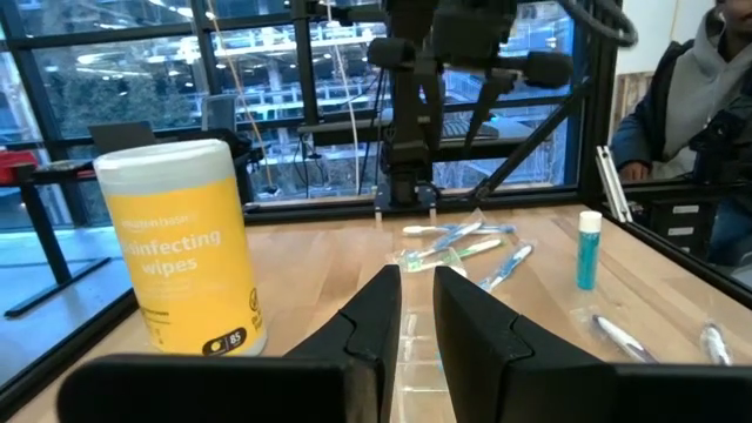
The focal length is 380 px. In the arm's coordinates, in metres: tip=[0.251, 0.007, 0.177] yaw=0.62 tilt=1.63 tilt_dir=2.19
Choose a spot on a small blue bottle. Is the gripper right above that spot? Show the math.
Small blue bottle: pixel (591, 217)
Where the gripper would land: below the image
Error right in the image ≈ 0.224 m
Error up in the image ≈ 0.318 m
Image right, in the arm's axes = (cos(yaw), sin(yaw)) = (cos(0.62), sin(0.62)) = (0.814, 0.581)
Image up, in the arm's axes = (-sin(yaw), cos(yaw)) = (-0.581, 0.814)
Move = error right × image right + error up × image up = 0.224 × (0.814, 0.581) + 0.318 × (-0.581, 0.814) = (-0.002, 0.389) m
Target = tip + move = (0.251, 0.007) + (-0.002, 0.389) = (0.249, 0.396) m
Distance to move = √((-0.002)² + 0.389²) = 0.389 m
Lined up (within 0.02 m)? 0.389 ≥ 0.02, so no
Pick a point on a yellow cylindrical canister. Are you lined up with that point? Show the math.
Yellow cylindrical canister: pixel (168, 186)
Where the gripper would land: below the image
Error right in the image ≈ -0.178 m
Error up in the image ≈ 0.188 m
Image right, in the arm's axes = (cos(yaw), sin(yaw)) = (cos(0.62), sin(0.62)) = (0.814, 0.581)
Image up, in the arm's axes = (-sin(yaw), cos(yaw)) = (-0.581, 0.814)
Move = error right × image right + error up × image up = -0.178 × (0.814, 0.581) + 0.188 × (-0.581, 0.814) = (-0.254, 0.050) m
Target = tip + move = (0.251, 0.007) + (-0.254, 0.050) = (-0.003, 0.057) m
Distance to move = √((-0.254)² + 0.050²) = 0.259 m
Lined up (within 0.02 m)? 0.259 ≥ 0.02, so no
